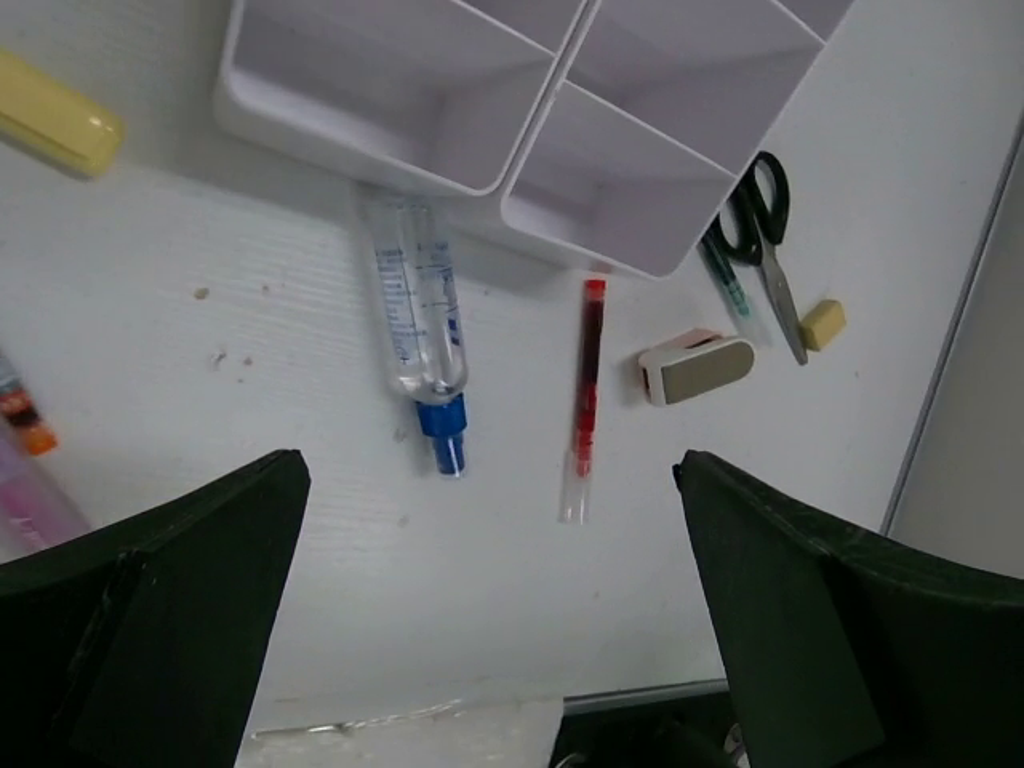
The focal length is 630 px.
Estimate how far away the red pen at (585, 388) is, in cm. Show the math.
Actual size ≈ 14.2 cm
Edge pixels: (573, 522), (595, 281)
Apparent size = √((595 − 573)² + (522 − 281)²) = 242 px
Distance = focal length × actual size ÷ apparent size = 630 × 14.2 ÷ 242 = 37.0 cm
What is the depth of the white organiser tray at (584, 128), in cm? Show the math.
Actual size ≈ 20.0 cm
Edge pixels: (247, 138), (762, 138)
Apparent size = 762 − 247 = 515 px
Distance = focal length × actual size ÷ apparent size = 630 × 20.0 ÷ 515 = 24.5 cm
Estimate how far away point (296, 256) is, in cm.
26.4
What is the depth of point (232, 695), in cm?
11.1
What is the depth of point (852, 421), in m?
0.50
